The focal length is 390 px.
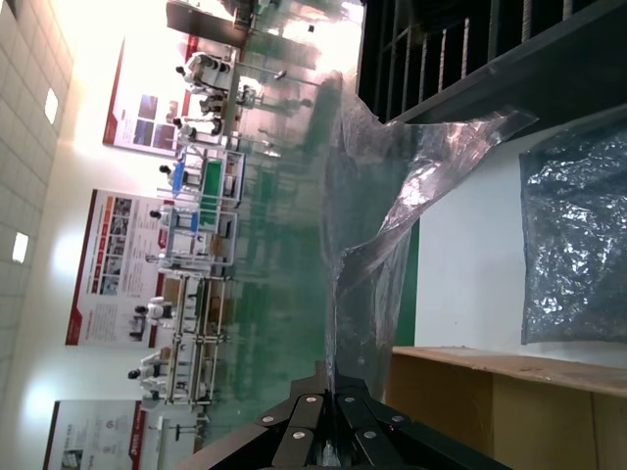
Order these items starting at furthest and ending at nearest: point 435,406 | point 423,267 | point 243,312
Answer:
1. point 243,312
2. point 423,267
3. point 435,406

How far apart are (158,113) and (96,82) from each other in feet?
3.539

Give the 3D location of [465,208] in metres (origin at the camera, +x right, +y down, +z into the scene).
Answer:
(0.226, -0.037, 0.559)

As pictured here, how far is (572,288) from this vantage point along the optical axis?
1.266ft

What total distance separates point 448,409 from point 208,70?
461.6 cm

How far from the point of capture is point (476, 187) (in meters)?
0.545

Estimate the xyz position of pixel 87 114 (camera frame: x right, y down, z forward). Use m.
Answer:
(-3.570, -1.907, 6.091)

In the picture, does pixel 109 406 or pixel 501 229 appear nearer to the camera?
pixel 501 229

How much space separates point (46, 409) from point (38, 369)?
628mm

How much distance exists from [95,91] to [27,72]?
1.086 m

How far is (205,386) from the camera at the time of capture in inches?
237.59

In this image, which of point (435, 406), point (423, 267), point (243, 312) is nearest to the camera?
point (435, 406)

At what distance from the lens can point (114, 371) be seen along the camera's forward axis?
6.035 m

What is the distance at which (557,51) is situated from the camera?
0.300 meters

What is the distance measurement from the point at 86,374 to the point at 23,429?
1150 millimetres

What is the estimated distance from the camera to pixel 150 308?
595.2 cm

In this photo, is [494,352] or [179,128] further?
[179,128]

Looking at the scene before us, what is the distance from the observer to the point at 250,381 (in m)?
4.389

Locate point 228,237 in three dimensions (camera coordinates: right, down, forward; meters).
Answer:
(-1.308, 0.067, 6.138)

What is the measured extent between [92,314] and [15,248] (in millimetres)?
1445

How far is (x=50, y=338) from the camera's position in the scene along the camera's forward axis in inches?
231.39

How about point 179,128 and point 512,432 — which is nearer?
point 512,432

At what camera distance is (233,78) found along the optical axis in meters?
4.436
